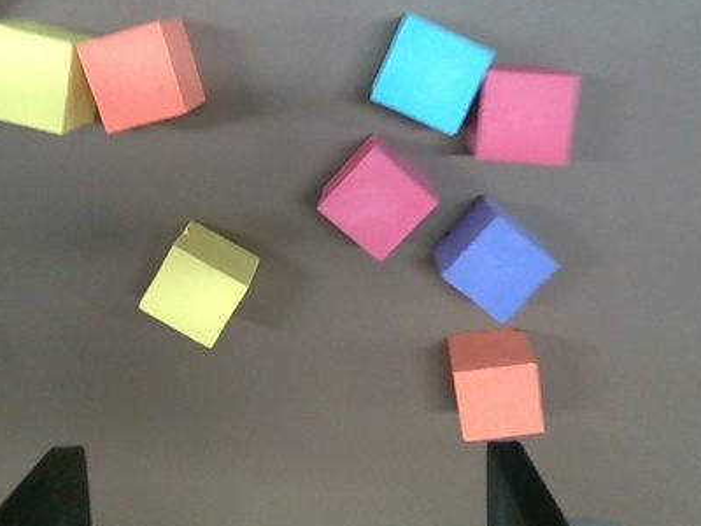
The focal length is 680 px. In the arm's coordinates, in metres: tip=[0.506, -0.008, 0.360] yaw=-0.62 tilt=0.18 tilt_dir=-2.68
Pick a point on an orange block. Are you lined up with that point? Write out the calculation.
Orange block: pixel (496, 383)
Spot straight below the gripper: (351, 171)
Error right in the picture ~ 0.106 m
Error up in the picture ~ -0.158 m
Picture right, in the arm's axes = (cos(yaw), sin(yaw)) = (cos(-0.62), sin(-0.62)) = (0.814, -0.581)
Picture up, in the arm's axes = (-sin(yaw), cos(yaw)) = (0.581, 0.814)
Move = error right * picture right + error up * picture up = 0.106 * (0.814, -0.581) + (-0.158) * (0.581, 0.814) = (-0.006, -0.190) m
New position = tip + move = (0.506, -0.008) + (-0.006, -0.190) = (0.500, -0.198) m
Distance to move = sqrt((-0.006)**2 + (-0.190)**2) = 0.190 m
Lined up (within 0.02 m)? 0.190 >= 0.02, so no
